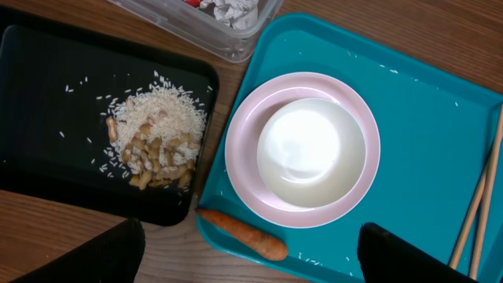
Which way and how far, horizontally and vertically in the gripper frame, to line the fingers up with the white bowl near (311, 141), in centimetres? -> 7.3 right, then 6.5 down
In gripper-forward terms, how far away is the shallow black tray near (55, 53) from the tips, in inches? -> 9.4
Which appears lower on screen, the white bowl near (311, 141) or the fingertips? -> the fingertips
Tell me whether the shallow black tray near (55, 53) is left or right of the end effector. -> left
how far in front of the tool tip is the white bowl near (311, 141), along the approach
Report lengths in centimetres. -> 21.2
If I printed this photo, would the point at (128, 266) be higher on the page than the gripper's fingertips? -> no
